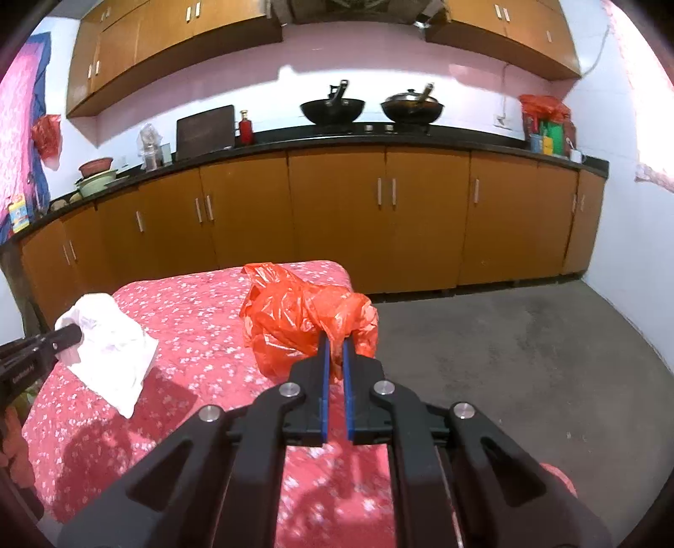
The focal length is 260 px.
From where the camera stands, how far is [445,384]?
2.631 feet

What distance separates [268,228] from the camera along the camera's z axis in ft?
3.471

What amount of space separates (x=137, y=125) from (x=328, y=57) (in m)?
1.432

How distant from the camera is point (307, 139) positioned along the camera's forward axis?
88.6cm

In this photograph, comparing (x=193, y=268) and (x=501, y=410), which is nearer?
(x=501, y=410)

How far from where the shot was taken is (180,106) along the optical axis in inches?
48.20

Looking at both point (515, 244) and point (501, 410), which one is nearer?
point (501, 410)

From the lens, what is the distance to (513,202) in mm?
1003

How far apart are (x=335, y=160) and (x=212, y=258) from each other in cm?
70.3

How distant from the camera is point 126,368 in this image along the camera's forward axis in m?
0.161

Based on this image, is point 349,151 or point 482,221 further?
point 482,221

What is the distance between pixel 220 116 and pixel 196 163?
634 millimetres

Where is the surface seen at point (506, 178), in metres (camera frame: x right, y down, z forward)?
(0.795, -0.447, 0.952)

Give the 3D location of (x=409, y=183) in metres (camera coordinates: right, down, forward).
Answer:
(0.302, -0.373, 0.982)

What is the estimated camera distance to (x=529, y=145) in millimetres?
1243

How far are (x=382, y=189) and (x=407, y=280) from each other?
1.484 feet

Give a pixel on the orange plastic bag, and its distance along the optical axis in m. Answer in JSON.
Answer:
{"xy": [307, 324], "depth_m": 0.127}

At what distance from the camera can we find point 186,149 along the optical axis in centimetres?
130.4
